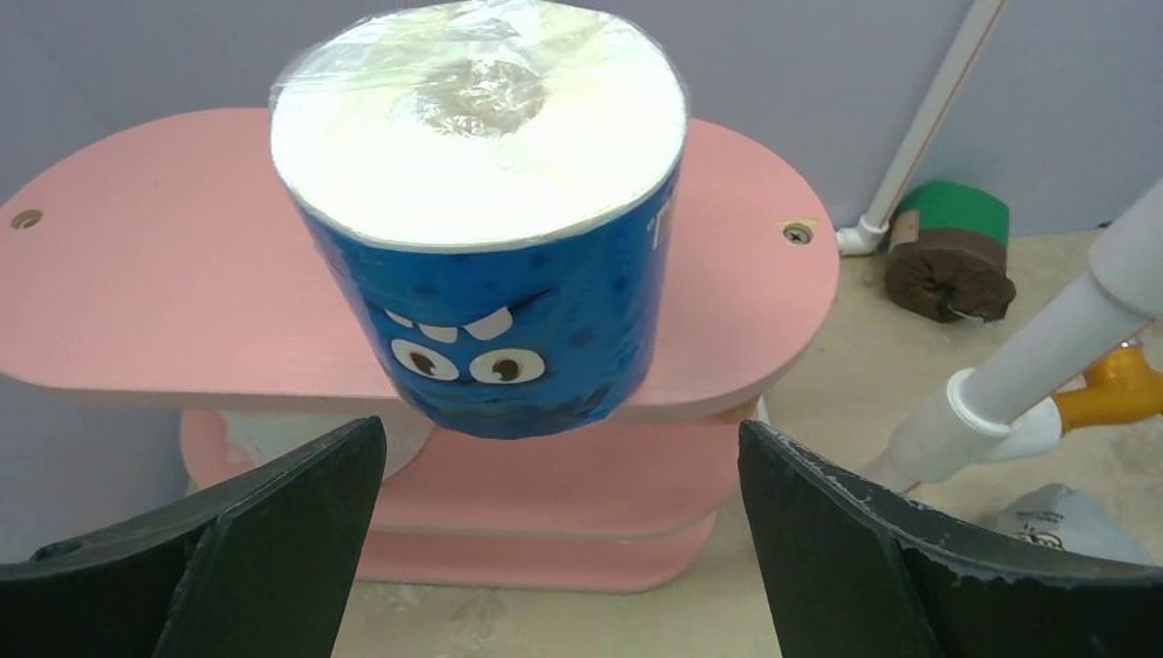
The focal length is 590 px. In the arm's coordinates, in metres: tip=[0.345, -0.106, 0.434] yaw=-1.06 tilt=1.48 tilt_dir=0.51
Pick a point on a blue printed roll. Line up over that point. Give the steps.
Blue printed roll: pixel (477, 154)
Going straight down, the gripper lands at: (569, 515)
Gap right in the image ≈ -0.019 m
Gap up in the image ≈ 0.050 m
Image right, in the arm's axes = (cos(yaw), sin(yaw)) = (cos(-1.06), sin(-1.06)) = (0.489, -0.872)
Image up, in the arm's axes = (-sin(yaw), cos(yaw)) = (0.872, 0.489)
Move = gap right × image right + gap up × image up = -0.019 × (0.489, -0.872) + 0.050 × (0.872, 0.489) = (0.034, 0.041) m
Target = tip + move = (0.345, -0.106) + (0.034, 0.041) = (0.379, -0.065) m
Length of the move = √(0.034² + 0.041²) = 0.053 m
Lined up before the move (within 0.02 m)? 0.053 ≥ 0.02, so no
